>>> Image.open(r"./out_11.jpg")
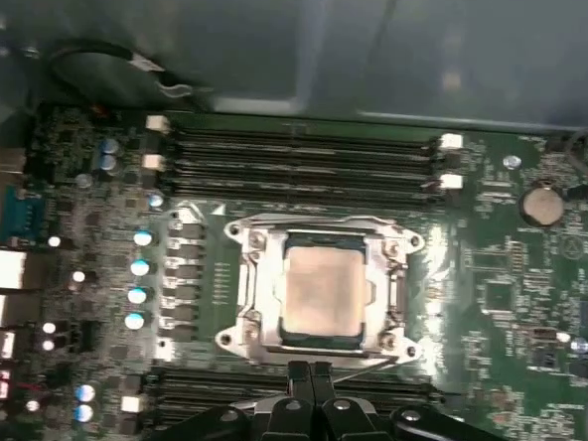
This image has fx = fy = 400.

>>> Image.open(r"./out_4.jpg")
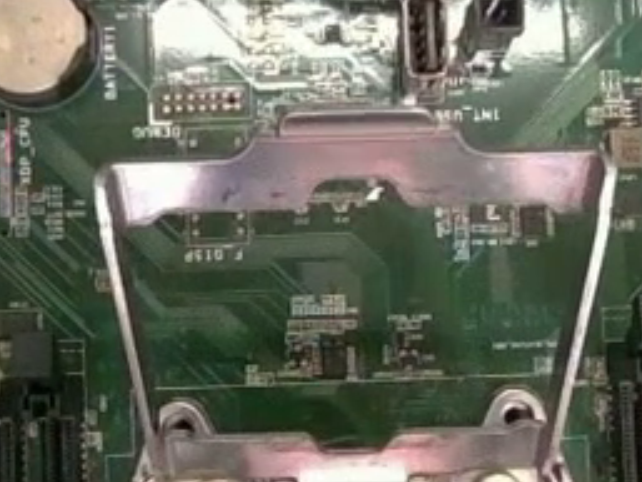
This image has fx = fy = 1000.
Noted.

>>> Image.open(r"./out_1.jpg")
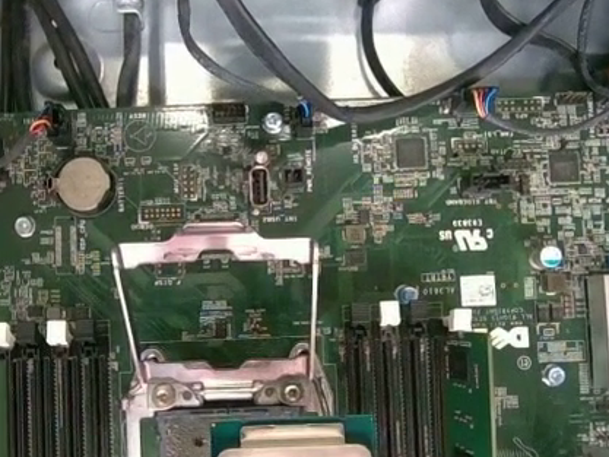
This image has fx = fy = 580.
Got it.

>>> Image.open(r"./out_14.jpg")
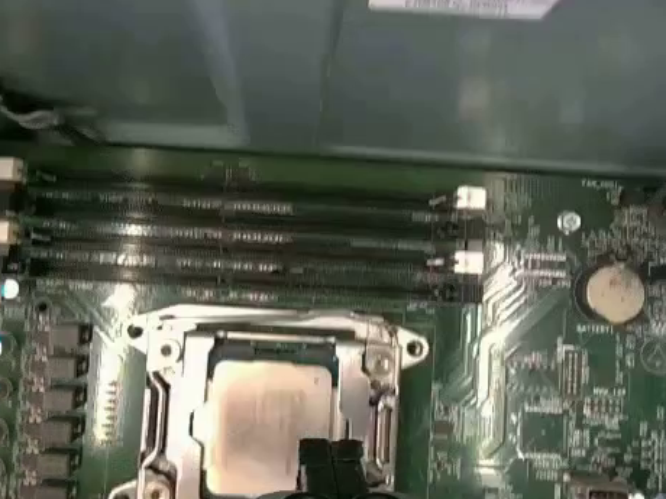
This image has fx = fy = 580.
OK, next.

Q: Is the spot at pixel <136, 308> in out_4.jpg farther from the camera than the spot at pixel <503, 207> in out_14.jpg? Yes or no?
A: no
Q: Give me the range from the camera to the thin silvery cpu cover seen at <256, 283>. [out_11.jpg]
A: about 19.6 centimetres
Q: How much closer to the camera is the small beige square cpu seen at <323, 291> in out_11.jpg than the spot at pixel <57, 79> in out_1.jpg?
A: 4.0 centimetres
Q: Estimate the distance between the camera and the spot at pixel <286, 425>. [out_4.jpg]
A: about 16.3 centimetres
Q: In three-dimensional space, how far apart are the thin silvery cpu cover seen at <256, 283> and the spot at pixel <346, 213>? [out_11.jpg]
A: about 5.9 centimetres
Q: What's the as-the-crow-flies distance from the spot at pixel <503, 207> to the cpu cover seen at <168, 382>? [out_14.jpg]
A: about 12.7 centimetres
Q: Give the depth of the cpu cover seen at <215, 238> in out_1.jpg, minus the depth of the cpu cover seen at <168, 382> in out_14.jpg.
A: 3.0 centimetres
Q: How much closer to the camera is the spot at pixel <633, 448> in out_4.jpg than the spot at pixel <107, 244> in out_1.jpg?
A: 5.2 centimetres
